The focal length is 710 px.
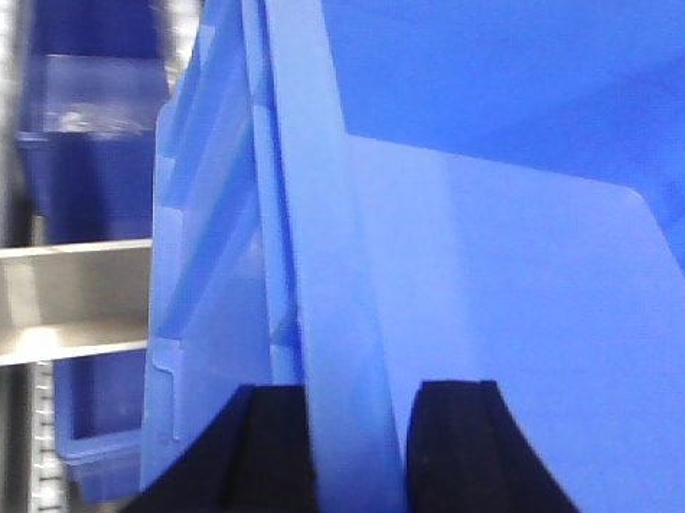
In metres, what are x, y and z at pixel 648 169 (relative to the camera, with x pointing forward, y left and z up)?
(0.438, -0.189, 0.054)

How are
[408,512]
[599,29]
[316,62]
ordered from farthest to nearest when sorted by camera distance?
[599,29] → [316,62] → [408,512]

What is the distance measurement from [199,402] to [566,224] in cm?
26.7

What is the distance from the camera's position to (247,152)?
0.159 metres

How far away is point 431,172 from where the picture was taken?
39.2 centimetres

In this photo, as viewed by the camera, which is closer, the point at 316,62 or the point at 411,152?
the point at 316,62

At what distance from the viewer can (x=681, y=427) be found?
0.369 metres

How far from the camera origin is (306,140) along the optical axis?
0.123 m

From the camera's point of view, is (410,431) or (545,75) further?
(545,75)

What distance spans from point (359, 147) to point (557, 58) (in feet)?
0.356

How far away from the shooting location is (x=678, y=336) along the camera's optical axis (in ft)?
1.312

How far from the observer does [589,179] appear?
43.9 cm

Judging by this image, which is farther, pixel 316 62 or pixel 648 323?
pixel 648 323

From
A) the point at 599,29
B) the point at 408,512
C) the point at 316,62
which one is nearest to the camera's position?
the point at 408,512

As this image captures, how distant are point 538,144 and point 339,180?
12.22 inches

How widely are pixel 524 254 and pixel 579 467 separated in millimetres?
113

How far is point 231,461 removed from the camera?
0.091m

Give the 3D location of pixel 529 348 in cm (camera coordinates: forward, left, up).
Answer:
(35.9, -9.4, -4.6)

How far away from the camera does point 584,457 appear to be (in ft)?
1.106

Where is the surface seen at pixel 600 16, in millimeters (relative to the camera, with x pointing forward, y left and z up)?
(325, -119, 111)

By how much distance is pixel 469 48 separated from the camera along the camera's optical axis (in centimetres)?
33.4

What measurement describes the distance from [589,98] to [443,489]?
13.12 inches

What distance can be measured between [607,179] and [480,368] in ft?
0.570
